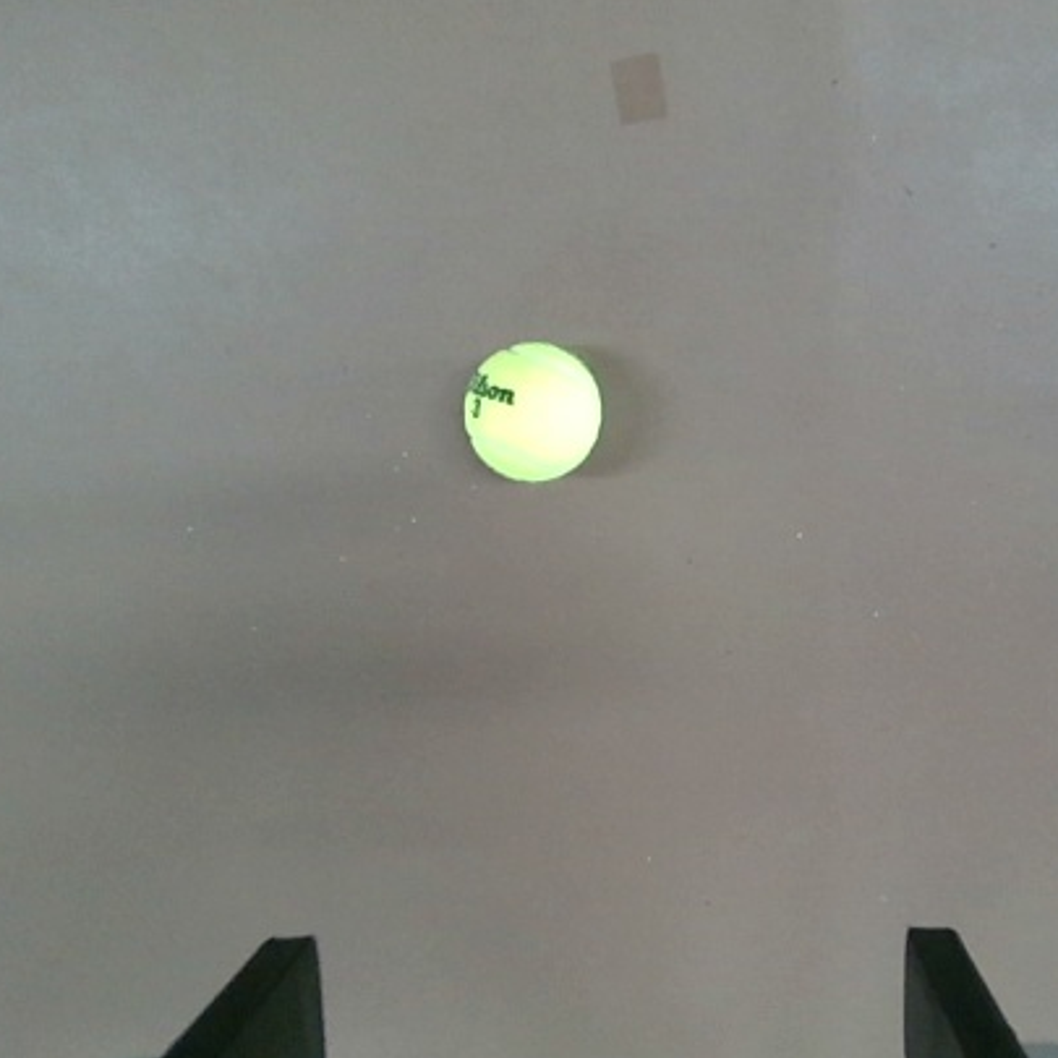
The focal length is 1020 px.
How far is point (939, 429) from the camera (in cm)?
53.5
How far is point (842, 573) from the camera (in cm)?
55.9
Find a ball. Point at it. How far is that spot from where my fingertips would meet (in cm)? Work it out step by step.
Where the fingertips would meet: at (618, 958), depth ≈ 16.4 cm
Ball: at (534, 414), depth ≈ 48.1 cm
Ahead = object depth − fingertip depth = 48.1 − 16.4 = 31.7 cm
Right of the fingertips ≈ -6.0 cm
Down from the fingertips ≈ -13.9 cm
Total distance = √(ahead² + right² + down²) = √(31.7² + (-6.0)² + (-13.9)²) = 35.1 cm
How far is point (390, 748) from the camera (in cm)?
59.5
